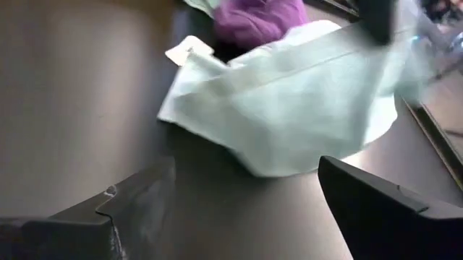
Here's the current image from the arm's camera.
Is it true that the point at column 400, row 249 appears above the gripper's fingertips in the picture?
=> No
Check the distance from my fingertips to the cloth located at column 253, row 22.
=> Around 0.234 m
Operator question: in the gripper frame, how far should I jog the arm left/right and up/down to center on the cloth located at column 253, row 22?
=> 0.016 m to the right and 0.079 m up
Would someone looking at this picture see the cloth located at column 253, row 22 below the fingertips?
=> No
